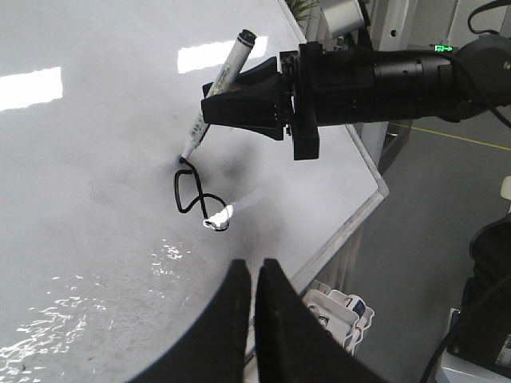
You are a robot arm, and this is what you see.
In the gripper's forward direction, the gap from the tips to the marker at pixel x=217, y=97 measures 23 cm.
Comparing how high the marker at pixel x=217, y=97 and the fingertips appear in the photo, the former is higher.
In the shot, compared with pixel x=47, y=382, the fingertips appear higher.
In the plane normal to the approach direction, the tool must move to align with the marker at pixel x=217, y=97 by 3 cm left and 2 cm up.
